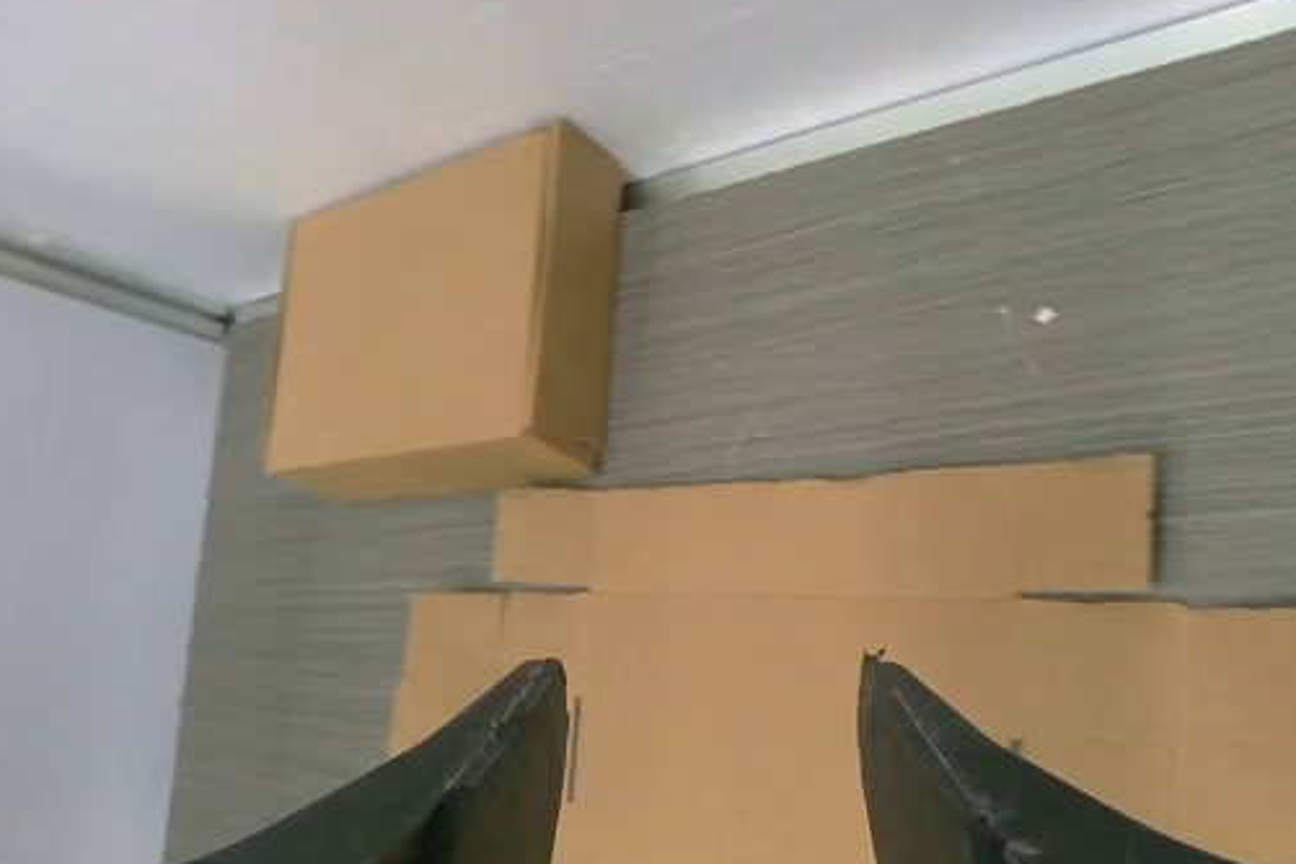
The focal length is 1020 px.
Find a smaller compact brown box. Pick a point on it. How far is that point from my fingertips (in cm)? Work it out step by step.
Where the fingertips would meet: pixel (703, 674), depth ≈ 14.9 cm
Smaller compact brown box: pixel (441, 366), depth ≈ 59.8 cm
Ahead = object depth - fingertip depth = 59.8 - 14.9 = 44.9 cm
Right of the fingertips ≈ -16.1 cm
Down from the fingertips ≈ -12.8 cm
Distance = sqrt(ahead^2 + right^2 + down^2) = sqrt(44.9^2 + (-16.1)^2 + (-12.8)^2) = 49.4 cm
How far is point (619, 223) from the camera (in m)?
0.613
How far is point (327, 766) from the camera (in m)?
0.709
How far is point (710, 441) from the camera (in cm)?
55.4
